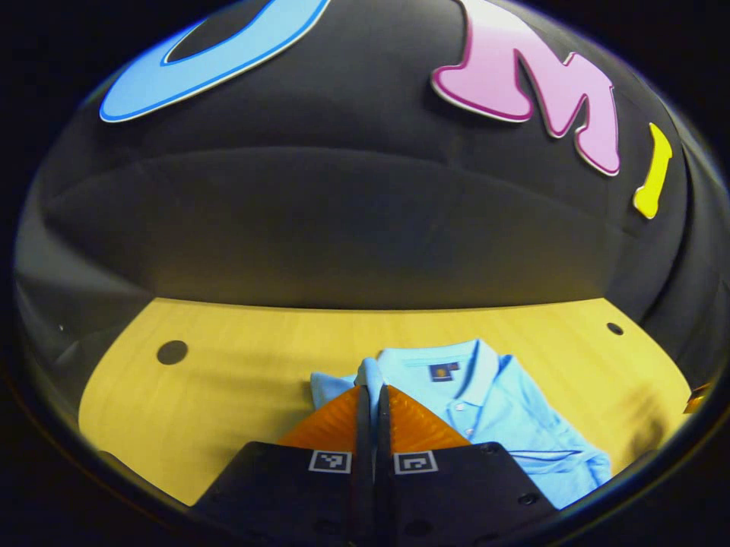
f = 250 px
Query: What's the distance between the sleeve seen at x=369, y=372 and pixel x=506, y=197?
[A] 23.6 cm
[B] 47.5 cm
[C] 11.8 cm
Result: [A]
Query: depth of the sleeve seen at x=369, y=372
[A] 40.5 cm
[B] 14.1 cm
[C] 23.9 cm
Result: [B]
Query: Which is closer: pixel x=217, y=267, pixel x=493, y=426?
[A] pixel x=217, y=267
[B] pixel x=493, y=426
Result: [B]
